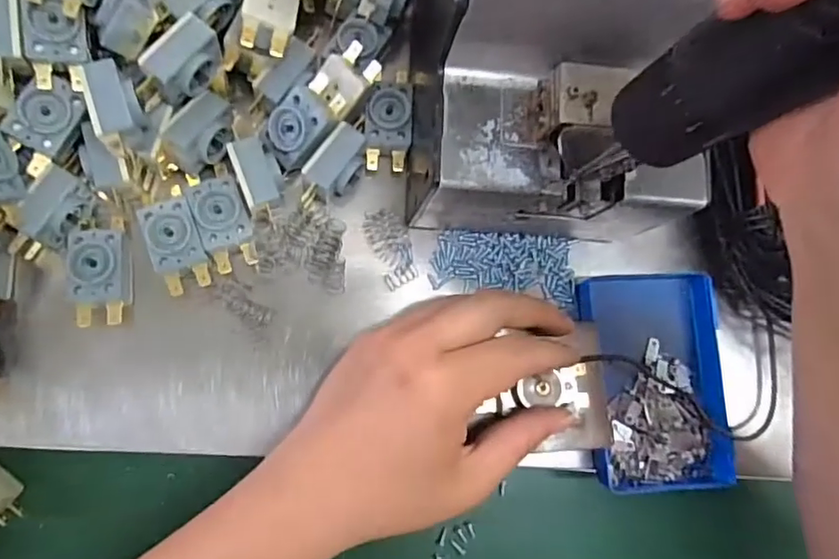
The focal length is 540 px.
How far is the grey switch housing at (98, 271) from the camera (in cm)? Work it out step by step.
Edges: (101, 227), (109, 326)
Actual size ~ 5.0 cm
Size in pixels = sqrt((109 - 101)**2 + (326 - 227)**2) = 99 px
Depth = focal length * actual size / size in pixels = 540 * 5.0 / 99 = 27.3 cm
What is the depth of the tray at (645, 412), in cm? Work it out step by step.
Edges: (645, 276), (668, 491)
Actual size ~ 12.3 cm
Size in pixels = sqrt((668 - 645)**2 + (491 - 276)**2) = 216 px
Depth = focal length * actual size / size in pixels = 540 * 12.3 / 216 = 30.8 cm
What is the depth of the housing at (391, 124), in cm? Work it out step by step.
Edges: (394, 84), (394, 173)
Actual size ~ 5.0 cm
Size in pixels = 173 - 84 = 89 px
Depth = focal length * actual size / size in pixels = 540 * 5.0 / 89 = 30.3 cm
